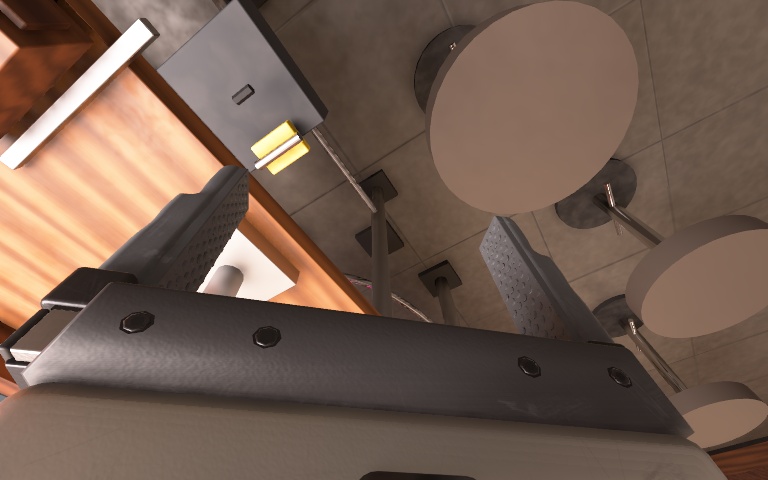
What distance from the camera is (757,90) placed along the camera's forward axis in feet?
4.409

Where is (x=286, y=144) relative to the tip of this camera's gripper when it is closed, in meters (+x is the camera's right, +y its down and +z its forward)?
(-0.105, -0.095, 0.220)

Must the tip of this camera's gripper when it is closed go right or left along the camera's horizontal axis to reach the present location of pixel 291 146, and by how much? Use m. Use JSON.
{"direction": "left", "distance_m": 0.100}

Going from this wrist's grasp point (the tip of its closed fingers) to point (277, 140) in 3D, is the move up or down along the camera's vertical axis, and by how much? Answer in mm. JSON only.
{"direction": "up", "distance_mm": 102}

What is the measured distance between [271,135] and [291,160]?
0.114 feet

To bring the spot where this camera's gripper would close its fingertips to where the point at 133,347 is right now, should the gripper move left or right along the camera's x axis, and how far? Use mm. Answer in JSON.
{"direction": "left", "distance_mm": 34}

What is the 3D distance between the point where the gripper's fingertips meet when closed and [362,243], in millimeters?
1500

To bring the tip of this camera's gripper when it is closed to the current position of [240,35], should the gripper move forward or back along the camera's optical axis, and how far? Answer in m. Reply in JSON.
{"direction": "forward", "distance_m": 0.186}

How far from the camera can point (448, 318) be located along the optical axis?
154.0 cm

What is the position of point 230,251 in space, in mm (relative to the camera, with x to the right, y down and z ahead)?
(-235, 18, 504)

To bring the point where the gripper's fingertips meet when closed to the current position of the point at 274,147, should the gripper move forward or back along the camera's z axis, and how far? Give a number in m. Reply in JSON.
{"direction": "forward", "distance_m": 0.232}

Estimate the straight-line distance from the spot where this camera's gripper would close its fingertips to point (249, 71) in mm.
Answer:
301

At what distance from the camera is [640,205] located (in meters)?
1.624

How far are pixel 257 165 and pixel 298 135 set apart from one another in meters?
0.061

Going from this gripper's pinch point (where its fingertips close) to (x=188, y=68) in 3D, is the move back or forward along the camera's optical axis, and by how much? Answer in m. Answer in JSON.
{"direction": "forward", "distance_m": 0.201}

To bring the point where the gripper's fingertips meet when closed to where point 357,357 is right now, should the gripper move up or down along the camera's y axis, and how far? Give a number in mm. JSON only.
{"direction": "down", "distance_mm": 34}

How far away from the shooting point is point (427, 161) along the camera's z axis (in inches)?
57.53

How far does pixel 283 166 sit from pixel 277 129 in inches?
1.72

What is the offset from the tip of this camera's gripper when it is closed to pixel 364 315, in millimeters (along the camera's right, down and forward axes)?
(1, 28, -85)

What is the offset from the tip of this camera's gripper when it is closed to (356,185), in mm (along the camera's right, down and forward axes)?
(-97, -189, 1068)
